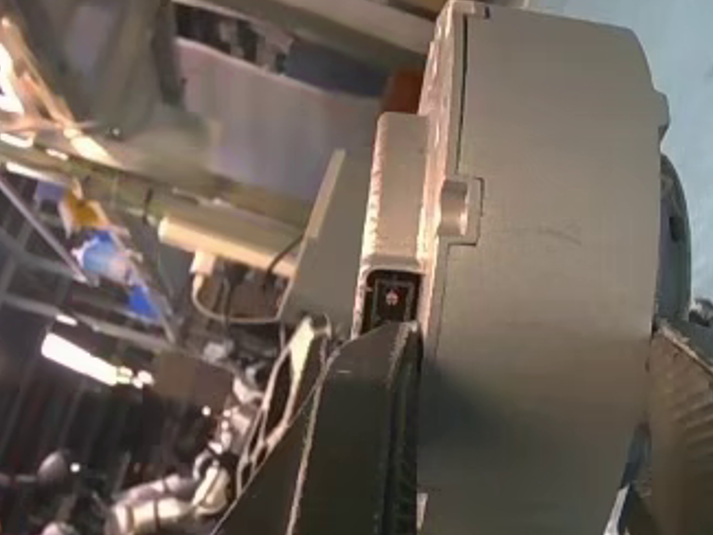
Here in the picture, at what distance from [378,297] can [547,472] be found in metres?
0.029

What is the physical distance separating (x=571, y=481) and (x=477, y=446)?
1.3 centimetres

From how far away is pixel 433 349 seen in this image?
3.74 inches

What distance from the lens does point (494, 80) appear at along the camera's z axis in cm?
10.6

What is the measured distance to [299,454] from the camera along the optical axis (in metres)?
0.074

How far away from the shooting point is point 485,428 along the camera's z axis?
97 millimetres

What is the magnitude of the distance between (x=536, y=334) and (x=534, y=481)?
0.019 m

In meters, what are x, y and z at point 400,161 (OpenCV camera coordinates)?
(0.006, -0.014, 0.117)

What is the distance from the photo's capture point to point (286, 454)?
0.075m

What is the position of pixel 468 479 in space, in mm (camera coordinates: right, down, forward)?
(13, 25, 101)

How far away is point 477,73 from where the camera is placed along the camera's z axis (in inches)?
4.20

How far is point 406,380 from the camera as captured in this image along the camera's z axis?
0.084 metres

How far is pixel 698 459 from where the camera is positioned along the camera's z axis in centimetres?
7.8

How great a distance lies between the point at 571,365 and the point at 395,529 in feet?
0.115

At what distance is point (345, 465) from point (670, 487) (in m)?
0.036

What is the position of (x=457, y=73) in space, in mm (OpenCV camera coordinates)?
(13, -24, 106)

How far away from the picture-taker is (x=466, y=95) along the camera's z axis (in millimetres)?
105

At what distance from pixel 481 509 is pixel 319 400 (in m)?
0.036
